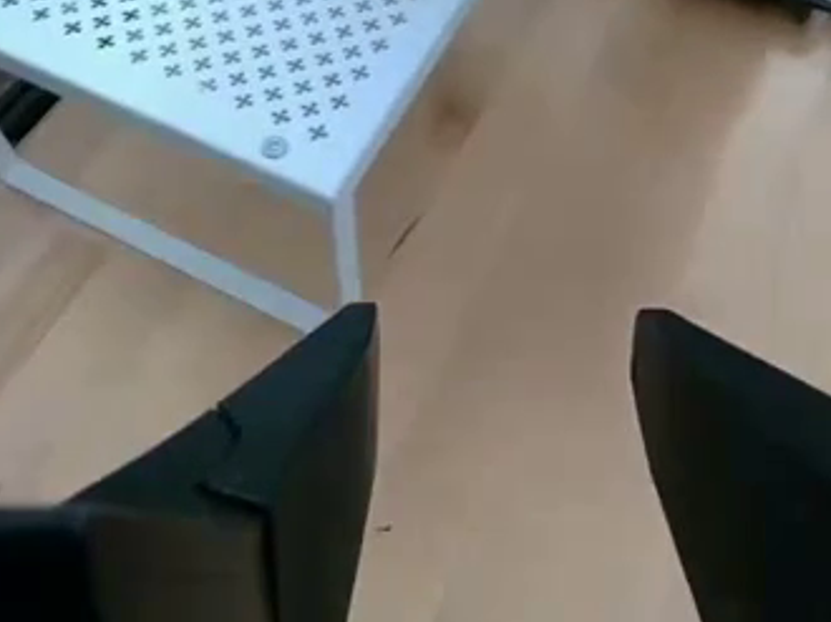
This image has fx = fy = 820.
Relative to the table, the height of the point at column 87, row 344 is 0.0cm.
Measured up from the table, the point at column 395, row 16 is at 15.3cm.
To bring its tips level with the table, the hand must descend 29.3cm.
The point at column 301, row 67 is 15.4cm above the table.
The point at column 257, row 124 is 15.4cm above the table.
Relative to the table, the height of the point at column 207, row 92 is 15.3cm.
